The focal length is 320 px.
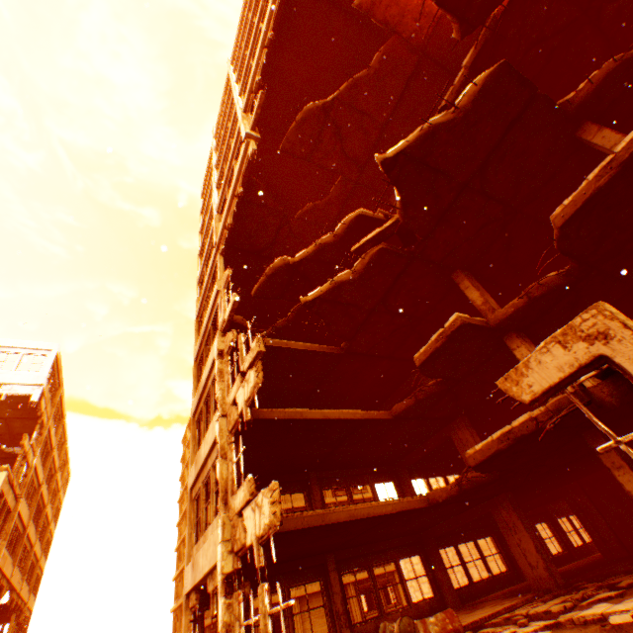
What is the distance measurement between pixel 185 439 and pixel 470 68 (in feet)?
183

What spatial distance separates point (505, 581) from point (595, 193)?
1713cm

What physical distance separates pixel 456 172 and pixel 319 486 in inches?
518

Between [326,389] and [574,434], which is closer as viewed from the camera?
[574,434]

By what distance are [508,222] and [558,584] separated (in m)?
11.4

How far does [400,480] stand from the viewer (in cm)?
1584

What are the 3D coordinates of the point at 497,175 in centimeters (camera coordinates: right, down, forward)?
(516, -403, 905)

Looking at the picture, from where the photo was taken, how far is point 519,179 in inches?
368

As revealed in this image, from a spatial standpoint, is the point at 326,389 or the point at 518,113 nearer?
the point at 518,113

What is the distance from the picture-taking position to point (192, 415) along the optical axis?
13.8 meters

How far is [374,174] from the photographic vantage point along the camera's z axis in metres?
14.5

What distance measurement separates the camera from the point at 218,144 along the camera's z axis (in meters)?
22.6

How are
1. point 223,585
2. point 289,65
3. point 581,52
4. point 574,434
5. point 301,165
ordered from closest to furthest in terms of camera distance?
1. point 223,585
2. point 574,434
3. point 581,52
4. point 289,65
5. point 301,165

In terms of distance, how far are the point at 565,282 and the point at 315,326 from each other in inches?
418

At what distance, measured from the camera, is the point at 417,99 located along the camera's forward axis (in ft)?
41.4

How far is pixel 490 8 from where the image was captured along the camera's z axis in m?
8.52

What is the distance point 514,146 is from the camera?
28.1ft

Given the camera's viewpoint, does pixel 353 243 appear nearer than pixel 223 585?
No

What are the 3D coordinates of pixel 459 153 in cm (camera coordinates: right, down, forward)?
(373, -425, 827)

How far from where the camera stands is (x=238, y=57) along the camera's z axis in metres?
19.5

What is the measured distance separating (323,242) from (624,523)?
51.8 ft

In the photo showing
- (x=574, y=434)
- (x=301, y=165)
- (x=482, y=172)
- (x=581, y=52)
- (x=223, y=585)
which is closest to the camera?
(x=223, y=585)

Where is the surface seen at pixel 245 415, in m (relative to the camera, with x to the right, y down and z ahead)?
(-1.68, 2.37, 7.53)
